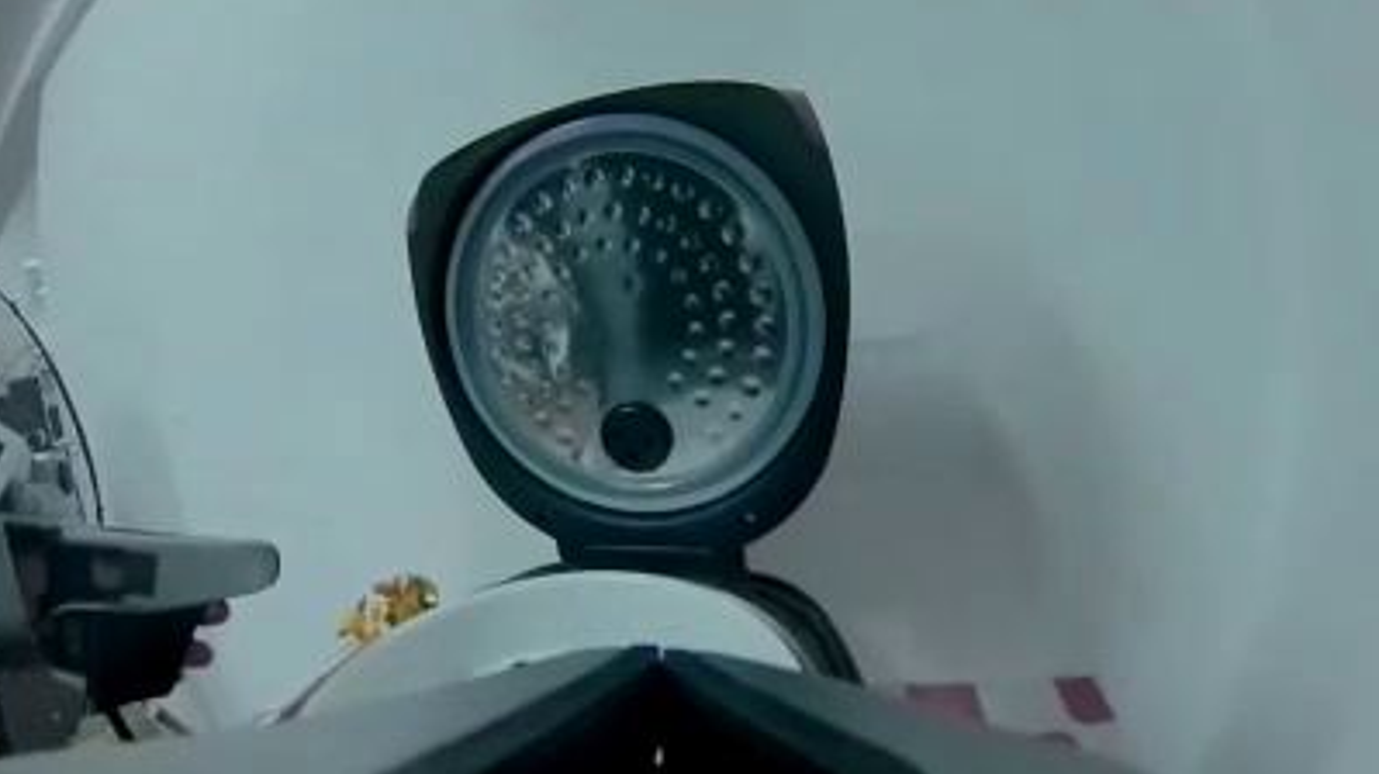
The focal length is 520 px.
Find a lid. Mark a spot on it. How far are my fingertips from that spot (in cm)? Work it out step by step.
Where the fingertips would meet: at (640, 646), depth: about 10.7 cm
Lid: at (630, 267), depth: about 28.8 cm
Ahead = object depth - fingertip depth = 28.8 - 10.7 = 18.1 cm
Right of the fingertips: about -1.7 cm
Down from the fingertips: about -12.9 cm
Distance = sqrt(ahead^2 + right^2 + down^2) = sqrt(18.1^2 + (-1.7)^2 + (-12.9)^2) = 22.3 cm
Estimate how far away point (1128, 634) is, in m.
0.349
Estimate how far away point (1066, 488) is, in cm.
35.1
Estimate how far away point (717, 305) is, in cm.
28.1
